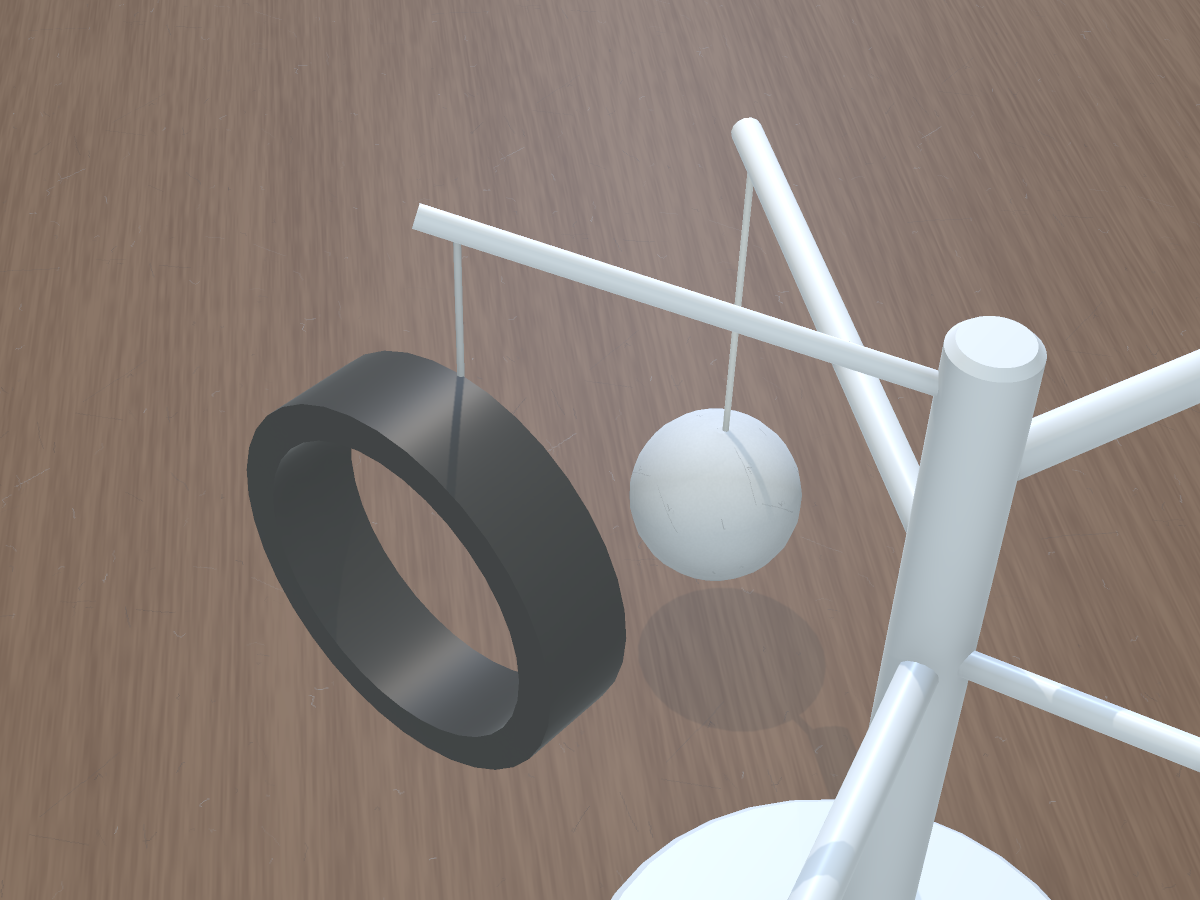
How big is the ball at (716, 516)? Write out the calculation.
Real span ≈ 5.5 cm
Edge pixels: (716, 409), (716, 580)
Apparent span = 580 − 409 = 171 px
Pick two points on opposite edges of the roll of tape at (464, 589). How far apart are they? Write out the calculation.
Real span ≈ 8.9 cm
Edge pixels: (310, 388), (567, 724)
Apparent span = √((567 − 310)² + (724 − 388)²) = 423 px
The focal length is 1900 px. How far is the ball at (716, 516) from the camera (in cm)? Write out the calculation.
Distance from the camera = focal length × real span ÷ apparent span = 1900 × 5.5 ÷ 171 = 61.1 cm
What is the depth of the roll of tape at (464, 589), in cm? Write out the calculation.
Distance from the camera = focal length × real span ÷ apparent span = 1900 × 8.9 ÷ 423 = 40.0 cm
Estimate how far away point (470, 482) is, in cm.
37.8
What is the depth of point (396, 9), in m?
0.980
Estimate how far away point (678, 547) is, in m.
0.607
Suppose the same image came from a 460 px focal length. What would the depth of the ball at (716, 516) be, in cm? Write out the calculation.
Distance from the camera = focal length × real span ÷ apparent span = 460 × 5.5 ÷ 171 = 14.8 cm
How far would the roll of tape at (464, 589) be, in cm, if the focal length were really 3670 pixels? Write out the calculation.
Distance from the camera = focal length × real span ÷ apparent span = 3670 × 8.9 ÷ 423 = 77.2 cm
